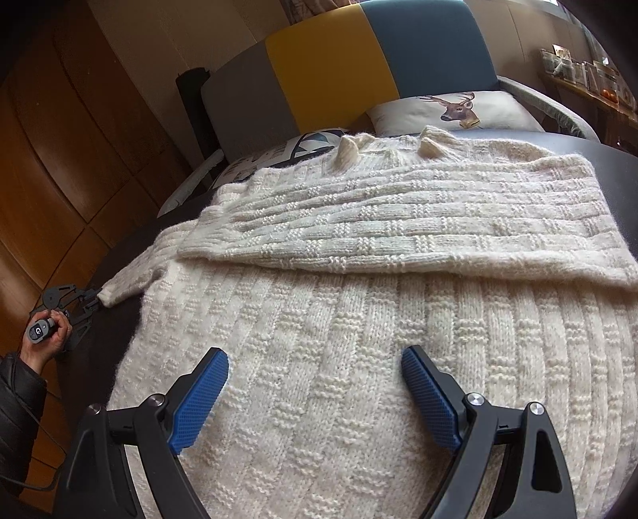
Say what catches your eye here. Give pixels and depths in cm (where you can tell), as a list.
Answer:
- sofa (327, 67): 57.3 cm
- black round table (622, 168)
- cream cable-knit sweater (359, 319)
- patterned cushion (278, 156)
- deer-print cushion (455, 109): 42.7 cm

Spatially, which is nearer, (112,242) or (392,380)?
(392,380)

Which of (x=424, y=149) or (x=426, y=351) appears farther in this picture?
(x=424, y=149)

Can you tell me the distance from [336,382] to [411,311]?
5.2cm

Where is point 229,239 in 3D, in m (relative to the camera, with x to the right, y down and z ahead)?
(-0.080, -0.036, 0.217)

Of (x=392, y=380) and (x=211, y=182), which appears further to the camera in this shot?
(x=211, y=182)

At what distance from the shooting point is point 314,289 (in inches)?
6.02

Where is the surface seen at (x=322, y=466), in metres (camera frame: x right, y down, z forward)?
(0.004, 0.081, 0.083)

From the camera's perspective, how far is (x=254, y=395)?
116 millimetres

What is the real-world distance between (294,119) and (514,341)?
896mm

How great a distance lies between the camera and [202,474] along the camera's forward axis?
0.296ft

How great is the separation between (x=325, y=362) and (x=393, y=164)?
0.19 meters

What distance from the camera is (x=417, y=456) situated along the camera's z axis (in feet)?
0.24

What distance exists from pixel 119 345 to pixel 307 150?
0.62m

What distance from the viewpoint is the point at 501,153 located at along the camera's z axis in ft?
0.54

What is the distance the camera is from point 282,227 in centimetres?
19.5

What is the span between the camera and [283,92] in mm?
672

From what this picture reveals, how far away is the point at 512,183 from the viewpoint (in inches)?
5.24
